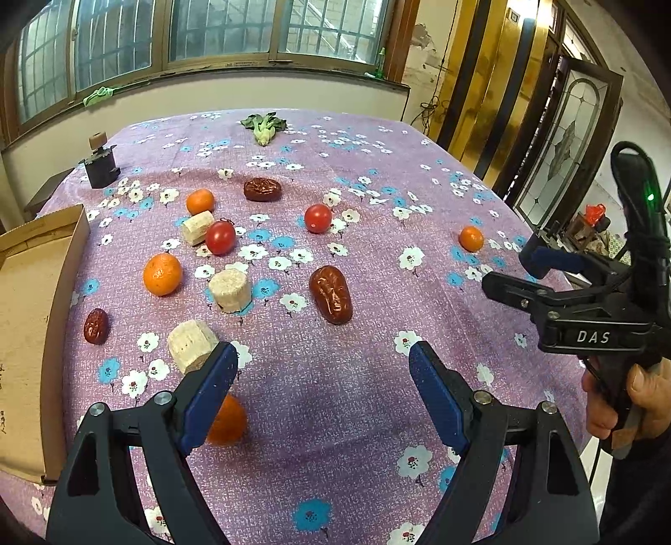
Question: Which is nearer to us in this shot, the surface at (306, 377) or the bench at (378, 176)?
Answer: The surface at (306, 377)

Question: Distance of the surface at (295, 340) from camera < 43 cm? True or false?
Answer: True

Question: distance the bench at (378, 176) and the surface at (517, 235)
Answer: Approx. 27.0 cm

Question: Depth comparison between the surface at (252, 196) and the surface at (289, 346): which is farther?
Answer: The surface at (252, 196)

